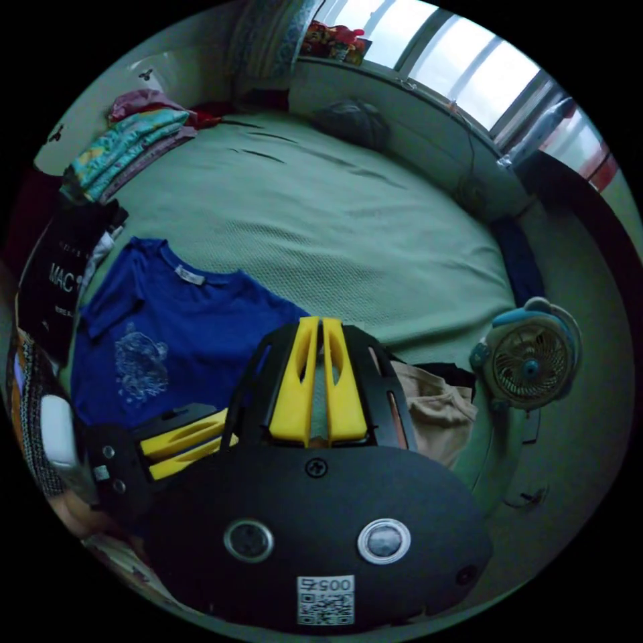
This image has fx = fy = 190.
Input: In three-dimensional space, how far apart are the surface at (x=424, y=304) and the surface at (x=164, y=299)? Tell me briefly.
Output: Approximately 21.5 inches.
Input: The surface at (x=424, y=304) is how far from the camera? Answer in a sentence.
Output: Its depth is about 16.1 inches.
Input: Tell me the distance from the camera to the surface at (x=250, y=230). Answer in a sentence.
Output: I'd estimate 13.6 inches.
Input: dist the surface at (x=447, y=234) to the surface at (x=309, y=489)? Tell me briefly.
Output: About 32.4 inches, straight-line.
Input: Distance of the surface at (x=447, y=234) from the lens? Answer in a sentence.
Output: I'd say 22.8 inches.
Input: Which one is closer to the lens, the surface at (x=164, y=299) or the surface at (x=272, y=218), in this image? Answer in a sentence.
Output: The nearer one is the surface at (x=164, y=299).
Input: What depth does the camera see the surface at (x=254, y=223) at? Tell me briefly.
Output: Approximately 13.9 inches.
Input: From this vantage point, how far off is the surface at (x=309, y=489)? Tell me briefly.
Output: 1.6 inches, roughly.
